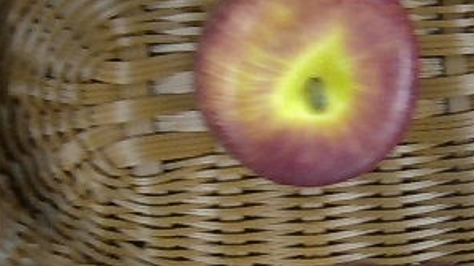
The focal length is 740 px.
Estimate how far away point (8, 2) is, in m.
0.28
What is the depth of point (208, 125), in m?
0.24
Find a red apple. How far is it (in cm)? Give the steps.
Position in the image: (306, 57)
Edges: (195, 72), (417, 72)
Apparent size = 417 − 195 = 222 px
Actual size ≈ 7.0 cm
Distance from the camera = focal length × actual size / apparent size = 740 × 7.0 / 222 = 23.3 cm
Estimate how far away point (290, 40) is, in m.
0.23
